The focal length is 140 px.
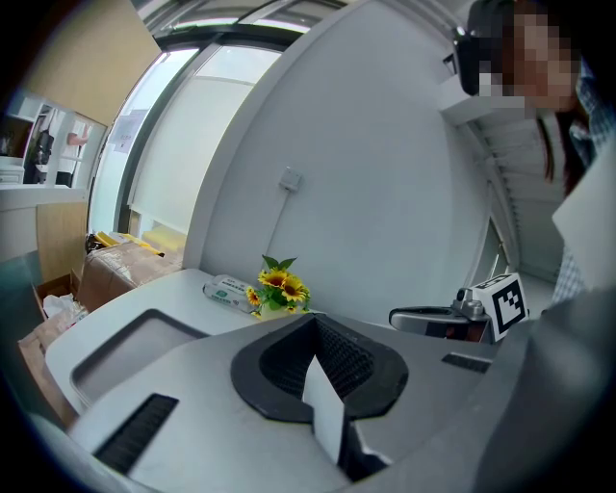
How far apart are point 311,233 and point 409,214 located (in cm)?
59.1

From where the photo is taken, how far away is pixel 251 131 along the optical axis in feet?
1.745

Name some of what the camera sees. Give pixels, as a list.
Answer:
- tray (126, 346)

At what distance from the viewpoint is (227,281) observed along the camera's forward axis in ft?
1.498

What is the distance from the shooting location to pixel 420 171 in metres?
0.710

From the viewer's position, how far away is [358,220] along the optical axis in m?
0.689

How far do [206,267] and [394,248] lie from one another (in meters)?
0.978

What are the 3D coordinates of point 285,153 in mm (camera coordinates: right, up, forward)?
(-111, 404, 579)

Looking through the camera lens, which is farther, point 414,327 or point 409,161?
point 409,161

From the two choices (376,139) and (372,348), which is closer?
(372,348)

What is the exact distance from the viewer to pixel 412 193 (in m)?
0.723

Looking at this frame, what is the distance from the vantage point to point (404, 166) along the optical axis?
0.684 m

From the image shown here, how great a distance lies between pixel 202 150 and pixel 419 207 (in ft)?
4.701

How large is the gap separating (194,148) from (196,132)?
0.428 ft

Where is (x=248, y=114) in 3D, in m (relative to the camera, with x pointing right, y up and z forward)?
(-0.279, 0.592, 0.497)

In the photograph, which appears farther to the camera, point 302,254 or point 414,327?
point 302,254

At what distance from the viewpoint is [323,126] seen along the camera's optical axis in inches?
22.82

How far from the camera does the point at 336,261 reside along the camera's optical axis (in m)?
0.704
